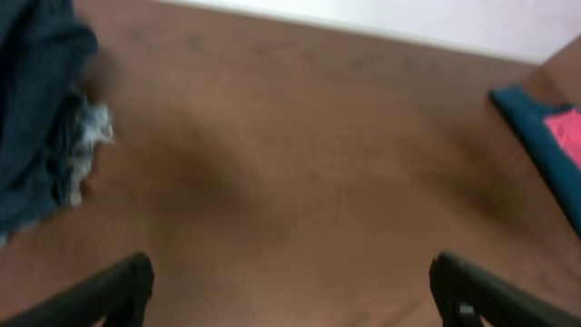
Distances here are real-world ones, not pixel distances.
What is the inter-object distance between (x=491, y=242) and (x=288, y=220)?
350mm

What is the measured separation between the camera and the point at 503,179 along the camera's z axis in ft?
1.855

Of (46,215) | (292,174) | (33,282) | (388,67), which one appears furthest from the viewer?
(388,67)

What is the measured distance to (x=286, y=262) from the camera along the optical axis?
355 mm

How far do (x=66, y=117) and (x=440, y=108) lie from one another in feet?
2.056

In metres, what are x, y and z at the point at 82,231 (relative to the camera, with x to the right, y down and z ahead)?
(-0.219, 0.070, 0.303)

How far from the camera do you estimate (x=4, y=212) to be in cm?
24.2

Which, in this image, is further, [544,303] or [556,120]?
[556,120]

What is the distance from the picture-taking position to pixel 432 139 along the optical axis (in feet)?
1.815

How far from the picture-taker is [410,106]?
1.902 feet

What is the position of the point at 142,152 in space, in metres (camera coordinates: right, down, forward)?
(-0.186, -0.015, 0.364)

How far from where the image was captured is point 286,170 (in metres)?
0.418

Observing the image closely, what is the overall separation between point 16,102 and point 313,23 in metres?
0.511

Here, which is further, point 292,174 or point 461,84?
point 461,84

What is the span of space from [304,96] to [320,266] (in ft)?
0.901

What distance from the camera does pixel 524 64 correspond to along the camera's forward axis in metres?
0.848

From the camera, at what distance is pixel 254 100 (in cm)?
46.0
